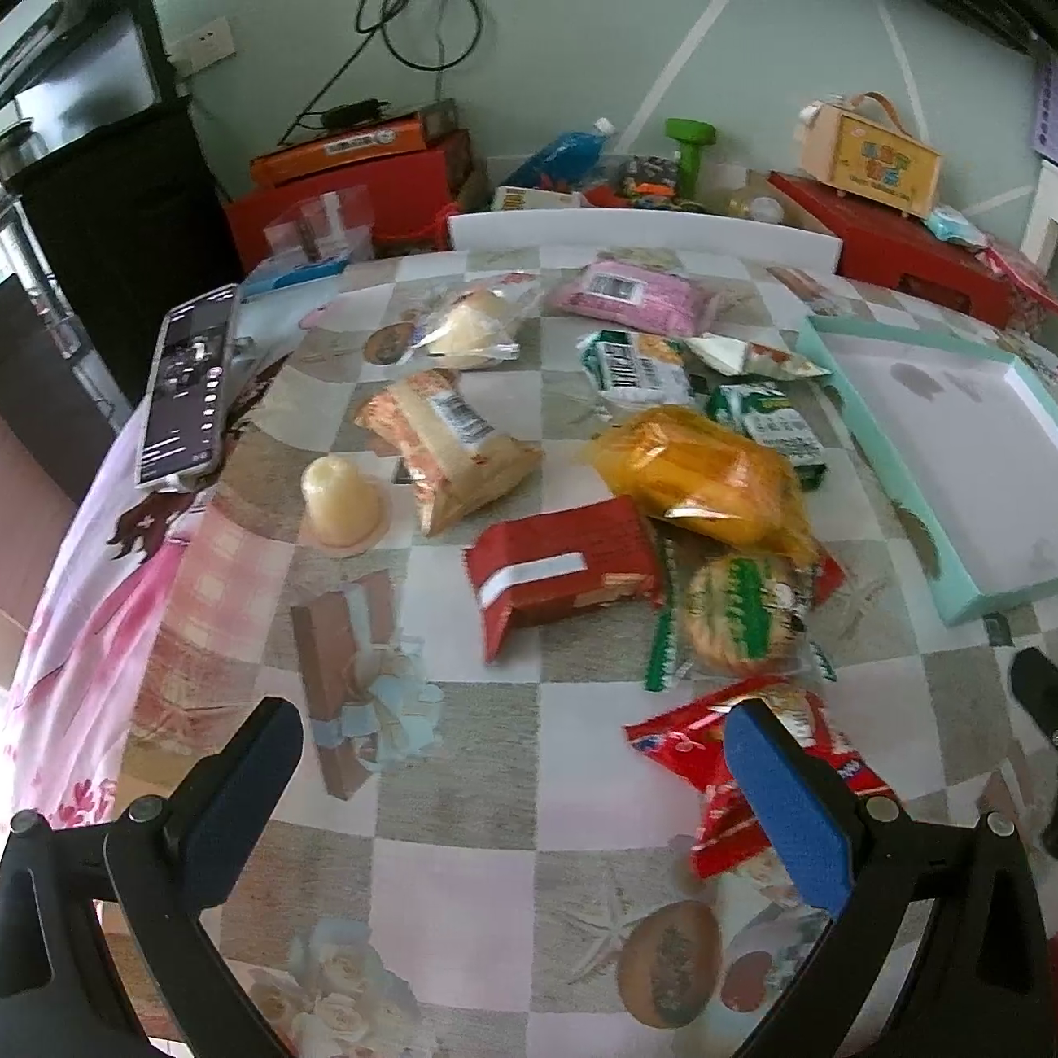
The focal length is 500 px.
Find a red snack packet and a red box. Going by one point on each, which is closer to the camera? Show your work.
Red snack packet: pixel (541, 567), depth ≈ 19.6 cm
Red box: pixel (871, 233), depth ≈ 37.7 cm
Comparison: 19.6 < 37.7
Closer to the camera: red snack packet
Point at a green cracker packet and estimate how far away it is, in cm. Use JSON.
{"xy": [758, 409], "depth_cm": 23.7}
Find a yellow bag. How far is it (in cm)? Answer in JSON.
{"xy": [690, 472], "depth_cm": 19.2}
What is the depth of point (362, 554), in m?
0.238
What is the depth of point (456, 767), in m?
0.181
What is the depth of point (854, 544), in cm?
21.5
